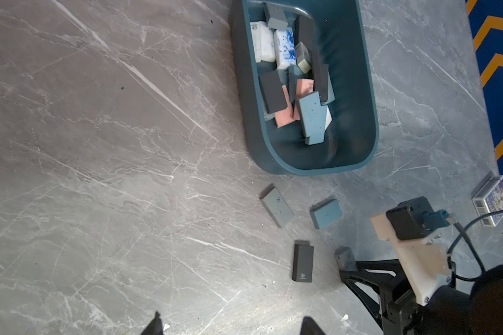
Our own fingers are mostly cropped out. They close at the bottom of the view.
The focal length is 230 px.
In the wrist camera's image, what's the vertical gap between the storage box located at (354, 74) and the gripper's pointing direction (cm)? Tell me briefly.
9 cm up relative to the gripper axis.

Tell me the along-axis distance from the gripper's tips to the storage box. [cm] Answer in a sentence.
The storage box is 28 cm ahead.

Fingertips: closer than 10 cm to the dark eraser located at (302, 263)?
No

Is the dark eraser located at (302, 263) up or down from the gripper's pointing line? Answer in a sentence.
In the tool frame, pointing straight at the dark eraser located at (302, 263) requires the gripper to move down.

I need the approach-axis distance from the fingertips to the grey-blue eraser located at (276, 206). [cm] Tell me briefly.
20 cm or so.

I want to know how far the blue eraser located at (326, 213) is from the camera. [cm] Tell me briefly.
Maybe 32 cm.

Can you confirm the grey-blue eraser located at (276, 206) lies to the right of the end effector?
Yes

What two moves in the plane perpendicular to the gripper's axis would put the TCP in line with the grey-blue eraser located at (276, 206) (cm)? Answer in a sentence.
The gripper should go 5 cm right and 5 cm down.

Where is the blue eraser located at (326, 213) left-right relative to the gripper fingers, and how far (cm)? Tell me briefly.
13 cm right, roughly.

